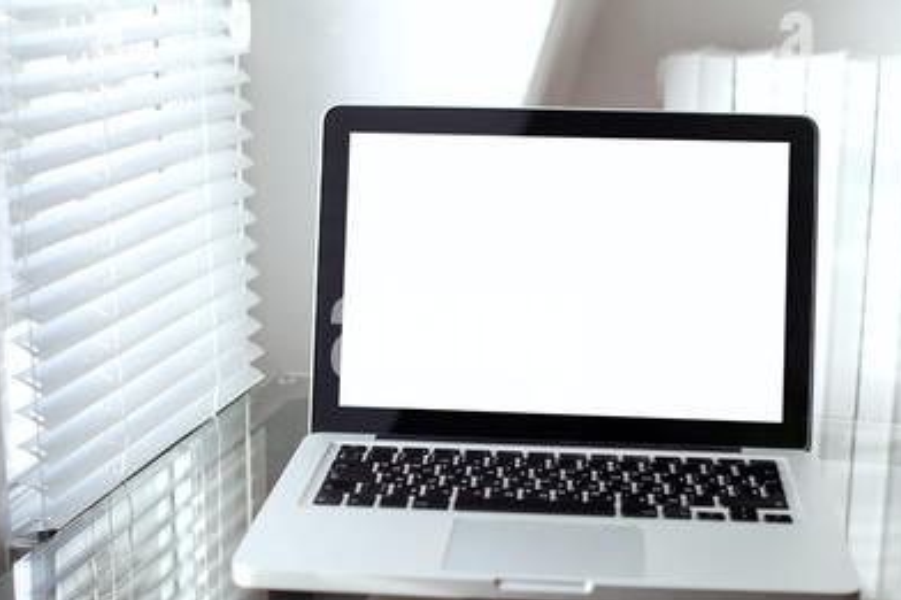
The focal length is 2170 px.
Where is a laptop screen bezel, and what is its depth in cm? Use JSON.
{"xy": [573, 424], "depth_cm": 138.7}
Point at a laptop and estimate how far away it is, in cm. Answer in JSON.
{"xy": [559, 364], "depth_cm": 139.7}
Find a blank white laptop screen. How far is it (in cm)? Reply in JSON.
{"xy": [566, 277], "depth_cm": 140.5}
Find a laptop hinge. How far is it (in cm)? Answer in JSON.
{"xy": [564, 444], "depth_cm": 138.7}
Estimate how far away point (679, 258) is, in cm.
139.9
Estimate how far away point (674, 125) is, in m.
1.392
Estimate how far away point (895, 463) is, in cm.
146.9
